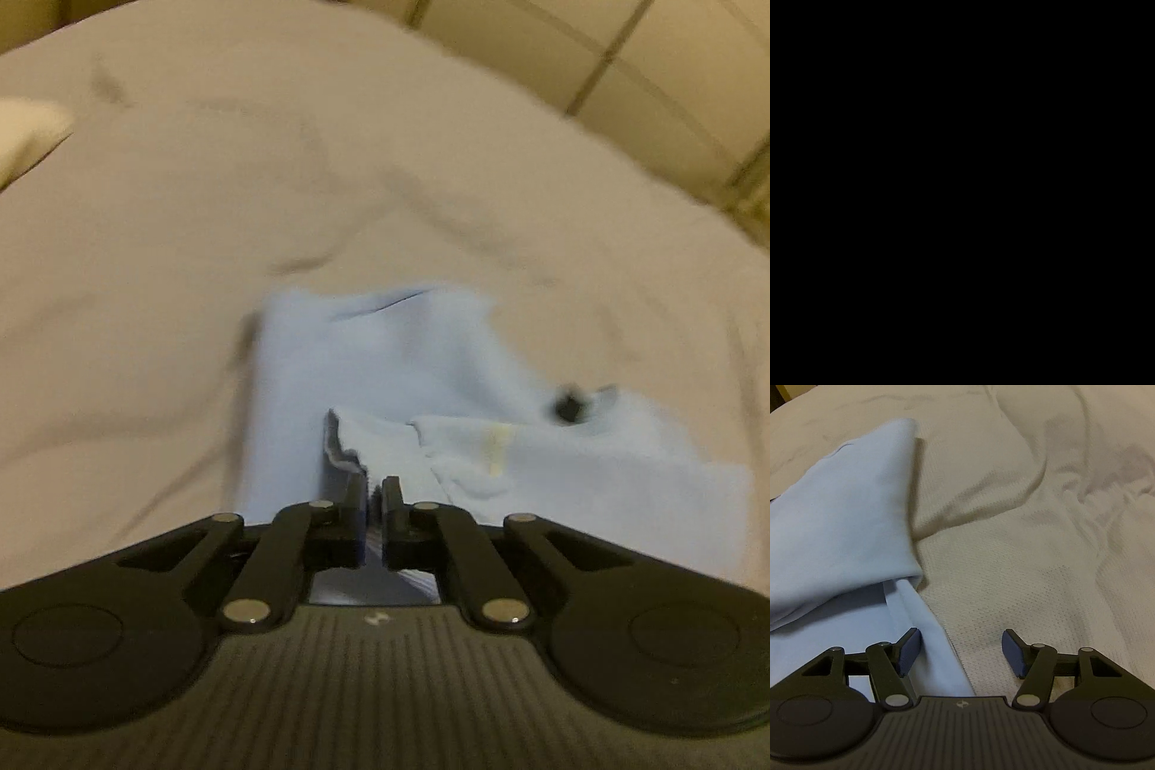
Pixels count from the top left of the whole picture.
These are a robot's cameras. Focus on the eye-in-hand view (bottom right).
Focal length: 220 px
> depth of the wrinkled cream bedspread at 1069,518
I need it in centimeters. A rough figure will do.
Roughly 17cm.
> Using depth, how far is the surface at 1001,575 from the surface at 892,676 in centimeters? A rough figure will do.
Roughly 11cm.
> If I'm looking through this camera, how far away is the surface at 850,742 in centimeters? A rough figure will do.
Roughly 4cm.
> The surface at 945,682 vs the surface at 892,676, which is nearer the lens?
The surface at 892,676.
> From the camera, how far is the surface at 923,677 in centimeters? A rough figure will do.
Roughly 12cm.
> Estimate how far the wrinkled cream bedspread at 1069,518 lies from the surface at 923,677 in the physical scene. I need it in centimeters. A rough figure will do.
Roughly 16cm.
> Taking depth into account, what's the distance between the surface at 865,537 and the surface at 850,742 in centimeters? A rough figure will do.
Roughly 14cm.
